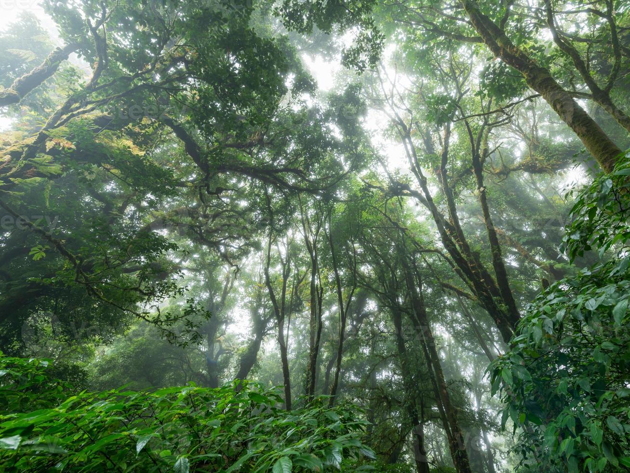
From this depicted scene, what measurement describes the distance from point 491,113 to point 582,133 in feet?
3.85

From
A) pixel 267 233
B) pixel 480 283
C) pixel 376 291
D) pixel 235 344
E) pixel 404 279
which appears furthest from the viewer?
pixel 235 344

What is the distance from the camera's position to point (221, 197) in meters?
9.87

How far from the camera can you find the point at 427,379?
677cm

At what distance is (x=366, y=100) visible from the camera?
11.1 meters

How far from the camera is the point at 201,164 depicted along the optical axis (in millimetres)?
7332

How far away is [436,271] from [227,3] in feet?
31.8

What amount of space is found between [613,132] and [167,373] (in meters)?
23.7

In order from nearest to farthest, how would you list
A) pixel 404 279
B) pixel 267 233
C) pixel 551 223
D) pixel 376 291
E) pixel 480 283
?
pixel 480 283, pixel 376 291, pixel 404 279, pixel 267 233, pixel 551 223

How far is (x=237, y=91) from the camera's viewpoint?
562 centimetres

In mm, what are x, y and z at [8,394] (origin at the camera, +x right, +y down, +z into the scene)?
(-1836, 954, 1786)

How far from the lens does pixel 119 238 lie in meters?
6.07

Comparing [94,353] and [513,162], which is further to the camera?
[513,162]

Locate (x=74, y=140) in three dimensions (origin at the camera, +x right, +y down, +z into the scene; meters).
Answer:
(-5.01, -2.01, 6.15)

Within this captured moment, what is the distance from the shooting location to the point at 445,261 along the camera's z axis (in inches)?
419

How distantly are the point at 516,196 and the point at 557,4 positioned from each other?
14443mm

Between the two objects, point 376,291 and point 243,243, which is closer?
point 376,291

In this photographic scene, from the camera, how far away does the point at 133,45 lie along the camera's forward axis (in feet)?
19.5

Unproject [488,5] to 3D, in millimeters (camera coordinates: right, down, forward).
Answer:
(3187, -4230, 4898)

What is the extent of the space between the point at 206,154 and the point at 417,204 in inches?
244

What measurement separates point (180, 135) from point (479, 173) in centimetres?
717

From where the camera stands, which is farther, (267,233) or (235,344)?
(235,344)

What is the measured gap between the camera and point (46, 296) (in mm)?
7165
